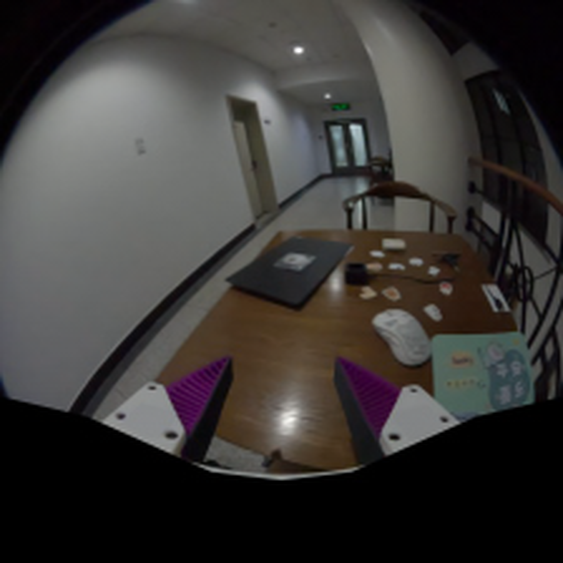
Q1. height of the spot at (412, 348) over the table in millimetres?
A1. approx. 30 millimetres

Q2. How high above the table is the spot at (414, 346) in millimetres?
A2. approx. 31 millimetres

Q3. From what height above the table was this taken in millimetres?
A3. approx. 294 millimetres

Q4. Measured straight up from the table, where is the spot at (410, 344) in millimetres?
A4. approx. 33 millimetres

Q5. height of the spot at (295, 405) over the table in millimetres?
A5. approx. 0 millimetres

